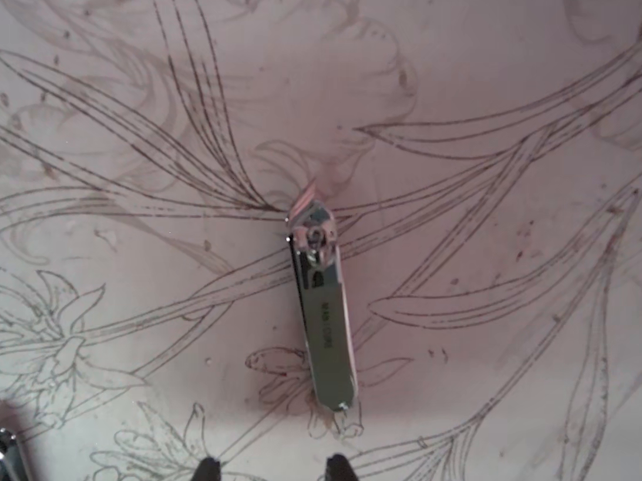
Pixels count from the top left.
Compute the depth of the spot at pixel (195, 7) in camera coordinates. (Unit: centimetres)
The scene depth at the spot at pixel (195, 7) is 9.4 centimeters.

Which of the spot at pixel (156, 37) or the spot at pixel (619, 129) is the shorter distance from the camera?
Out of the spot at pixel (156, 37) and the spot at pixel (619, 129), closest to the camera is the spot at pixel (156, 37).

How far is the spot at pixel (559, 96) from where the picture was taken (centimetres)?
The spot at pixel (559, 96) lies at roughly 11.6 centimeters from the camera.

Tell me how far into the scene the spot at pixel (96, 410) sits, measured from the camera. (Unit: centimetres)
Seen from the camera, the spot at pixel (96, 410) lies at a depth of 10.3 centimeters.

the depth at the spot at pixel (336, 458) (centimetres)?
The z-distance from the camera to the spot at pixel (336, 458) is 9.2 centimeters.

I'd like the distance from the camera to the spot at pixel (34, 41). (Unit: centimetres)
From the viewpoint of this photo, the spot at pixel (34, 41) is 8.8 centimeters away.

